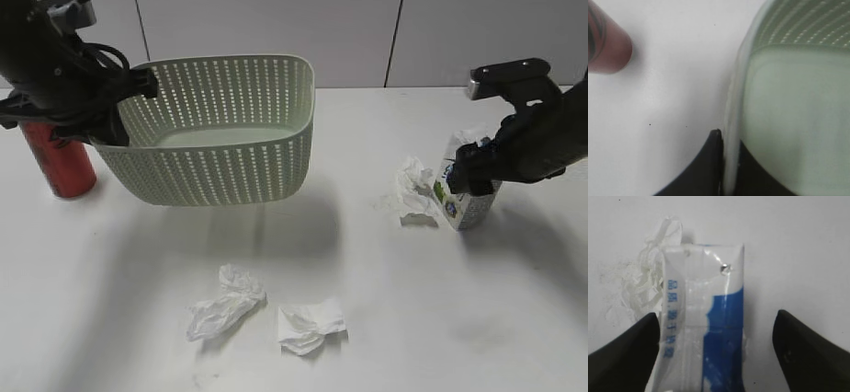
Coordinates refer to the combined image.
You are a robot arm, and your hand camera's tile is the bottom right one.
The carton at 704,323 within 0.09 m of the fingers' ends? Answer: Yes.
